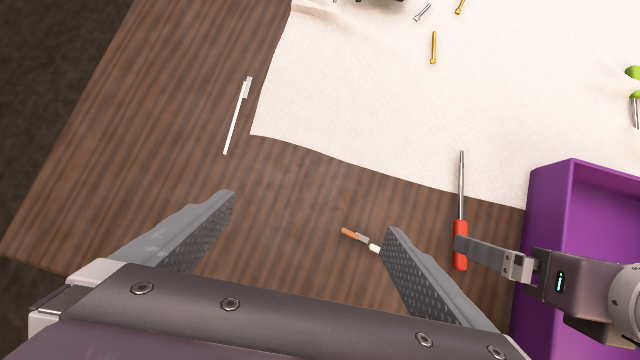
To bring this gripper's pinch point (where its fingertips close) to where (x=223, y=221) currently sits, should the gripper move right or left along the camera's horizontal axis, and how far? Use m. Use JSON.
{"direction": "left", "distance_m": 0.054}

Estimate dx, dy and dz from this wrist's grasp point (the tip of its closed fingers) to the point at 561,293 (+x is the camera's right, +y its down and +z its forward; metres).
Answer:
(0.213, 0.065, 0.033)

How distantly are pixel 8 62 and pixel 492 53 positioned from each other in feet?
6.997

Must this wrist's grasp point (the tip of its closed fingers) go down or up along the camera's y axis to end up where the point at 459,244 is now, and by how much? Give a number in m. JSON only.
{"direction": "down", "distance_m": 0.056}

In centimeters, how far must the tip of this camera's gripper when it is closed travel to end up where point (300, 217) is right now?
28.8

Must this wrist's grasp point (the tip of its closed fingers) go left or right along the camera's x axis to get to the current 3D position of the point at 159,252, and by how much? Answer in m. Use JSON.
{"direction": "left", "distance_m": 0.051}

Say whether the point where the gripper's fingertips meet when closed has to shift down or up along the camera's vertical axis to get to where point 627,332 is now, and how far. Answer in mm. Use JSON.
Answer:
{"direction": "down", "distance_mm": 87}

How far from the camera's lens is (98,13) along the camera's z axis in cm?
136.6

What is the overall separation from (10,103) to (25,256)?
1.399 m

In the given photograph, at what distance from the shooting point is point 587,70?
546 mm

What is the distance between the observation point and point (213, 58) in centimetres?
52.7

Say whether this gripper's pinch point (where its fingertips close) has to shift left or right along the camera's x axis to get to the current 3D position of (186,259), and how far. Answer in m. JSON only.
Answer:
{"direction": "left", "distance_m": 0.051}

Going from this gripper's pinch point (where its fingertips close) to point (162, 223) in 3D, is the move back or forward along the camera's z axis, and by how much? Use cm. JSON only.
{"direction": "back", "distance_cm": 7.3}

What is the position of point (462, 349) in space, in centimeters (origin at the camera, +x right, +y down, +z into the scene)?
(3.7, 4.4, 6.6)

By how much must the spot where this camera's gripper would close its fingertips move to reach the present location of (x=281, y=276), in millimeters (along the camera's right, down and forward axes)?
(-61, 138, 262)

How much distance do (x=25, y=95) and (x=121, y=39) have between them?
1.289 m

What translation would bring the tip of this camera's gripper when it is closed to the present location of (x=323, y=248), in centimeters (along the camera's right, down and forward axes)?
(1.4, 9.2, 27.4)

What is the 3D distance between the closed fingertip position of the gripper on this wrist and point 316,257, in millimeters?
291

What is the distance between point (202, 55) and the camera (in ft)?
1.731

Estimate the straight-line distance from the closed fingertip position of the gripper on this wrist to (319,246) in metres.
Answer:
0.288
